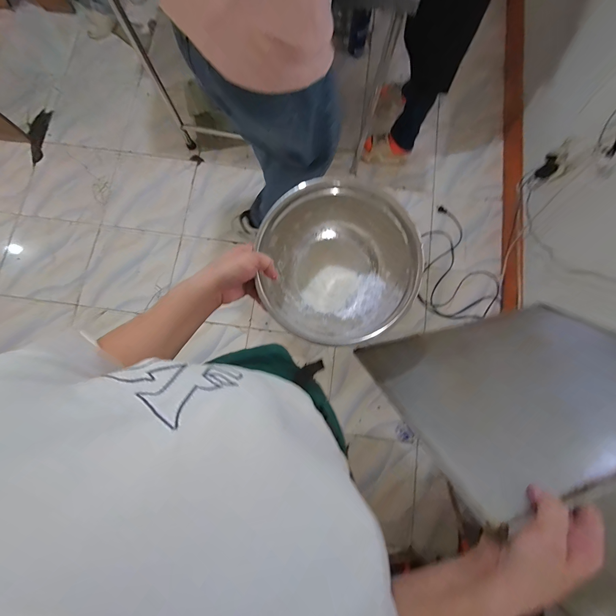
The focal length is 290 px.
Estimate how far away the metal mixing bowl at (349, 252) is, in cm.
46.4
